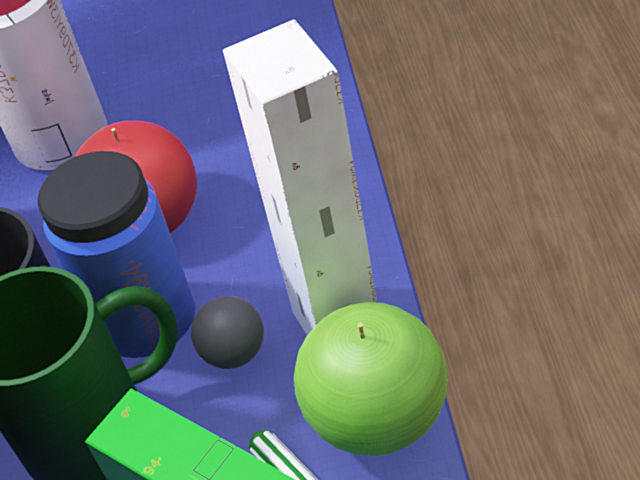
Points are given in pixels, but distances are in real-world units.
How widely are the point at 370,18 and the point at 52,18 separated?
153.0cm

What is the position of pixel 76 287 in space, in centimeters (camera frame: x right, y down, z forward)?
(-12.8, 2.5, 59.0)

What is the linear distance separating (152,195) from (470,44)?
156.8 cm

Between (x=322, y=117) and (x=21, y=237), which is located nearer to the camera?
(x=322, y=117)

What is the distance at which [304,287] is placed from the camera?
2.004 feet

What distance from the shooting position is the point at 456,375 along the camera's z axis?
1627 mm

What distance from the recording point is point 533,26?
2.116 m

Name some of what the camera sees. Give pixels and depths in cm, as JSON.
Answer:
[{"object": "ball", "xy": [227, 332], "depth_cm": 63.7}, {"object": "jar", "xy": [115, 242], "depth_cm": 60.4}]

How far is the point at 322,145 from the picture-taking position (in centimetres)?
53.9

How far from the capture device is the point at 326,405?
571mm

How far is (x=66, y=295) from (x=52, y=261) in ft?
0.482

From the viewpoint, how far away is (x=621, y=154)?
1.867m

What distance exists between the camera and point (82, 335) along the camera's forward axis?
56.1cm

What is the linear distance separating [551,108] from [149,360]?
1.446m

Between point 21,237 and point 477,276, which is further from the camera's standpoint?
point 477,276

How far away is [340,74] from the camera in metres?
0.830

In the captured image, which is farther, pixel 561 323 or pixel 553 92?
pixel 553 92

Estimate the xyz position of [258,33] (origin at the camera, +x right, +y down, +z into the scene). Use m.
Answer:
(-0.048, -0.161, 0.876)
